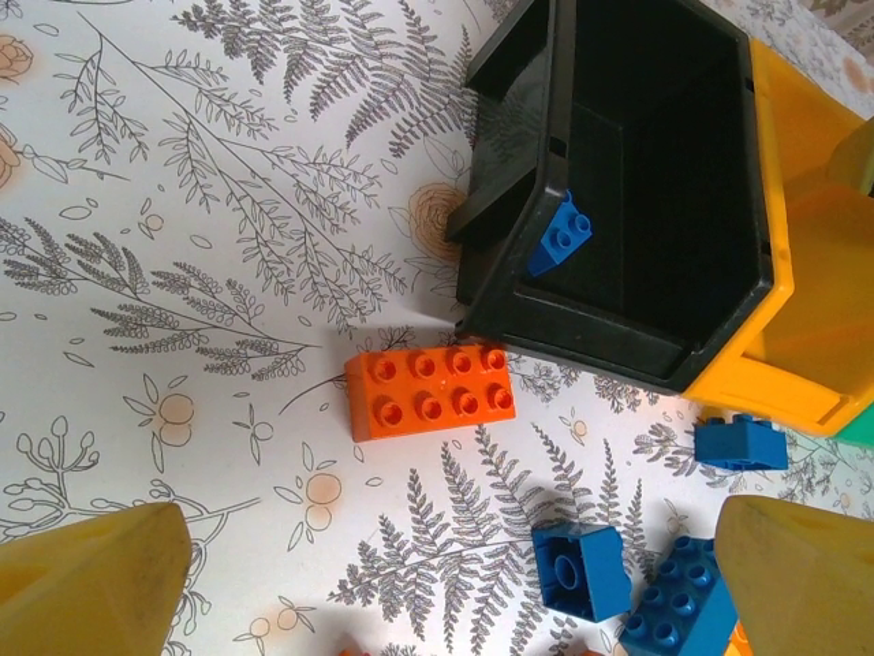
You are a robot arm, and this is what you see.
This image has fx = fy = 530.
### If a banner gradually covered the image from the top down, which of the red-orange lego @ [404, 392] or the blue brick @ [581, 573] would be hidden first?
the red-orange lego

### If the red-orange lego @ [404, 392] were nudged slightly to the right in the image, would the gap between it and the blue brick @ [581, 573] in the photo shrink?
yes

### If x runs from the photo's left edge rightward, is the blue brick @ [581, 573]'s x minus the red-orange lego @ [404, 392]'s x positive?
yes

